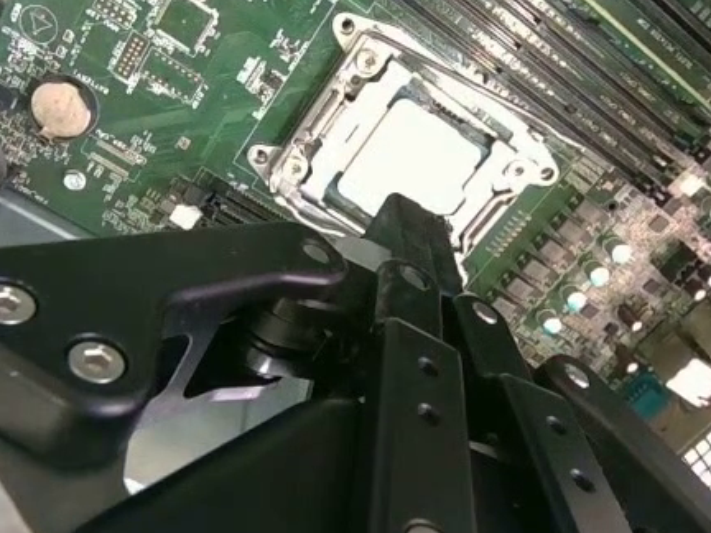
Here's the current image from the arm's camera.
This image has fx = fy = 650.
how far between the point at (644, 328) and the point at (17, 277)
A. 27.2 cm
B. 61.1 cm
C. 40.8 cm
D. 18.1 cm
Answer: A
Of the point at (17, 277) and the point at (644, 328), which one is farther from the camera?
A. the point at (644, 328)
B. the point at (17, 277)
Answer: A
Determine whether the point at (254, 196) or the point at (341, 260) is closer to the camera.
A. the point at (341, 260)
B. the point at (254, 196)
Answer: A
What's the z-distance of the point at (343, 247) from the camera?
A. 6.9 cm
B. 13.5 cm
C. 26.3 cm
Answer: B
